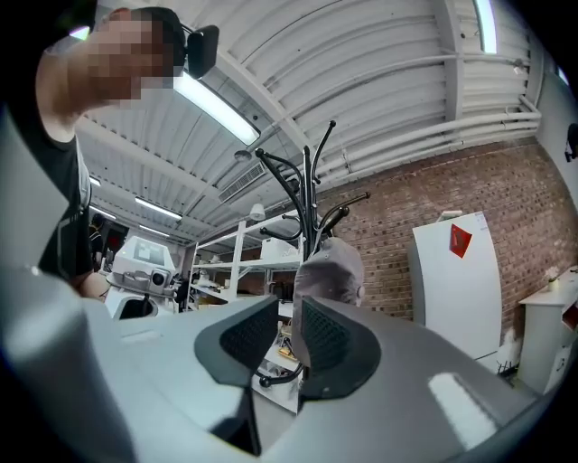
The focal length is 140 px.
### What is the distance between the camera and the surface at (306, 109)?
1.19 meters

### Which one's nearer, the surface at (247, 269) or the rack @ (307, 195)? Not visible? Then just say "skip".
the rack @ (307, 195)

